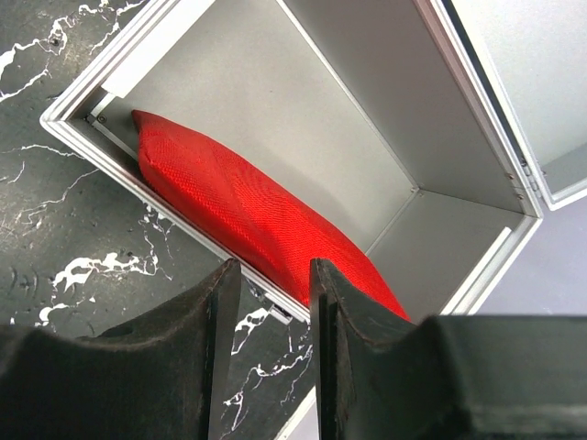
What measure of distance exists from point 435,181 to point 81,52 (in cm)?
28.8

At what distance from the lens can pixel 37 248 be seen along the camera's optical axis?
8.89 inches

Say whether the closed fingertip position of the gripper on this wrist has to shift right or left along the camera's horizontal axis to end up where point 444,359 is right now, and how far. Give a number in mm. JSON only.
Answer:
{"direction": "right", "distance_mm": 23}

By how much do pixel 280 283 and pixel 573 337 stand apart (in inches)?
5.61

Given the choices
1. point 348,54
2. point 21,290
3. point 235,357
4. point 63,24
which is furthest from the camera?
point 235,357

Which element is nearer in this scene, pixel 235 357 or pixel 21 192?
pixel 21 192

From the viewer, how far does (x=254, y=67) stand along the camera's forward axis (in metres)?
0.25

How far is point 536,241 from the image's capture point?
1.157 ft

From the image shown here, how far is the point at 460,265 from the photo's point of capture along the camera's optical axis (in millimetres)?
260

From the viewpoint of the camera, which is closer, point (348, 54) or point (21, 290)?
point (21, 290)

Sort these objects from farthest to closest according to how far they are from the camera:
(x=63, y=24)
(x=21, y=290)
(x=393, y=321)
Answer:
1. (x=21, y=290)
2. (x=63, y=24)
3. (x=393, y=321)

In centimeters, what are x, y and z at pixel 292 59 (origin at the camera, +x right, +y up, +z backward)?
(-0.2, 12.0, -26.3)

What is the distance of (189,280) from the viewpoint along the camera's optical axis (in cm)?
27.6

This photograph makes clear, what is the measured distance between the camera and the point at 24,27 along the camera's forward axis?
0.20 meters

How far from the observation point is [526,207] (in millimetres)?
262

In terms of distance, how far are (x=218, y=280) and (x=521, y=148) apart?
0.22 metres

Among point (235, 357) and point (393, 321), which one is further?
point (235, 357)

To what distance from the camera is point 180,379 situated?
0.216ft

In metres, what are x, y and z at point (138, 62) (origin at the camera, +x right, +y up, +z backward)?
(-0.057, 0.059, -0.130)

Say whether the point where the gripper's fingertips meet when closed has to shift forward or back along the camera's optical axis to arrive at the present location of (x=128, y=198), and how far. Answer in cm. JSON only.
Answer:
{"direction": "forward", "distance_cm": 9.3}

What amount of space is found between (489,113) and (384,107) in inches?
3.42

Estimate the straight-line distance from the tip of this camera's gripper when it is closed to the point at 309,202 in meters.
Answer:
0.16

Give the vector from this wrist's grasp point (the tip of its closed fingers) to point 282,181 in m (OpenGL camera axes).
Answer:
(-0.002, 0.050, -0.138)

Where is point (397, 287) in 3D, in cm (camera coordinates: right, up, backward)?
(8.2, -5.1, -28.5)

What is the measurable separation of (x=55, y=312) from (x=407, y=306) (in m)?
0.24

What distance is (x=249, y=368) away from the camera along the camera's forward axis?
12.66 inches

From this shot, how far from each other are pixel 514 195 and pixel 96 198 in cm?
29.3
